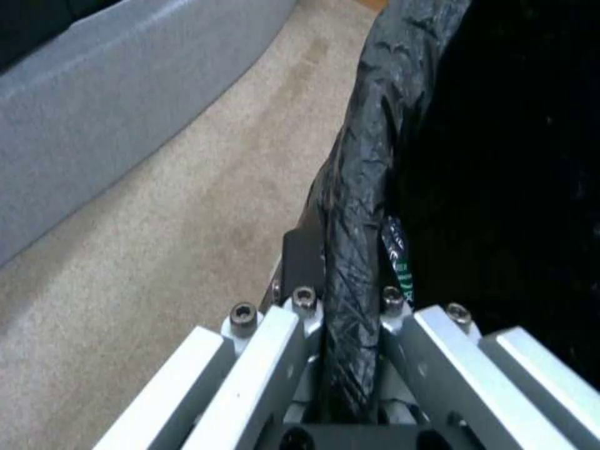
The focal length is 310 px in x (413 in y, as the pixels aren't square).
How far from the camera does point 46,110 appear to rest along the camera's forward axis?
0.367 meters

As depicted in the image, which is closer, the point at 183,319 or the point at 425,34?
the point at 425,34

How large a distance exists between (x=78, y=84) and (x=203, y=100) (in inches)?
9.00

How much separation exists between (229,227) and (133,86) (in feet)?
0.698

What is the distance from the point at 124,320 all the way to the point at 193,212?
0.160m

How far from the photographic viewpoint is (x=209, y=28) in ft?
1.707

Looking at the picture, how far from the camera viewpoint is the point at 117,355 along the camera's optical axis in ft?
1.302

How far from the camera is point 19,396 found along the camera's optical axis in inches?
14.23

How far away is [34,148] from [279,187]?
0.344 m

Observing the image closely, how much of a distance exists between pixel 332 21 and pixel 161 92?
0.513m

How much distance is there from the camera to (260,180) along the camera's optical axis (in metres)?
0.555

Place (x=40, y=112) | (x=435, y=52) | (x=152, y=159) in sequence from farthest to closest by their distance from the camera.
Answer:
(x=152, y=159)
(x=40, y=112)
(x=435, y=52)

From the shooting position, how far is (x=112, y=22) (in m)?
0.400

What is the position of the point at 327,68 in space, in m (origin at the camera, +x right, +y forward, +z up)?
(0.064, 0.725, 0.279)

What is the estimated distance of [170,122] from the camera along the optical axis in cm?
54.0

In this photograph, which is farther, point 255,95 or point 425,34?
point 255,95

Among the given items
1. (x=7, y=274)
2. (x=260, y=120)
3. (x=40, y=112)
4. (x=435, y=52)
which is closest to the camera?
(x=435, y=52)

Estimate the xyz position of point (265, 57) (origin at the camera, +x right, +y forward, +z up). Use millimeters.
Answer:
(-80, 707, 291)

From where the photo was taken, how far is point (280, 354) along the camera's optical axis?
0.251 feet

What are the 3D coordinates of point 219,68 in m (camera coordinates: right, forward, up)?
(-0.156, 0.588, 0.227)

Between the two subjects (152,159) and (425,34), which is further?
(152,159)

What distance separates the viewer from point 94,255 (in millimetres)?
449

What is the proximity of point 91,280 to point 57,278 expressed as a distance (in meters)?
0.046
